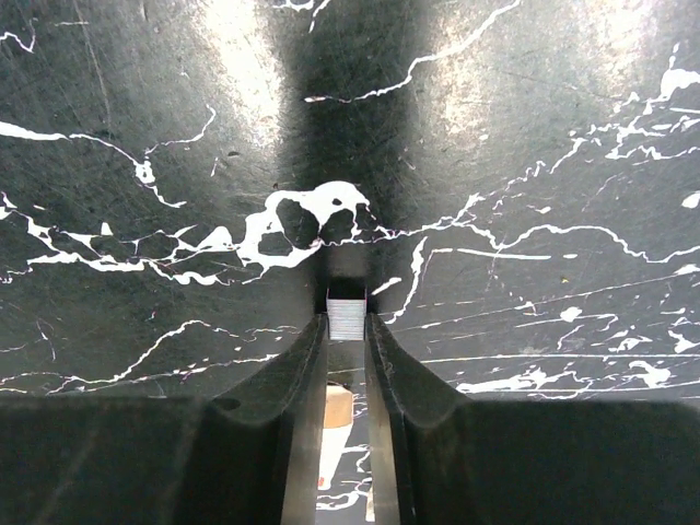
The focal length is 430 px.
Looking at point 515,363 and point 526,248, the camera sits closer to point 526,248.
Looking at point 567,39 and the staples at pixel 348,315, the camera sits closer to point 567,39.
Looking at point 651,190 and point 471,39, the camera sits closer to point 471,39.
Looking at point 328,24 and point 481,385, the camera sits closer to point 328,24.
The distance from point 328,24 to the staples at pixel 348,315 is 3.3 in.
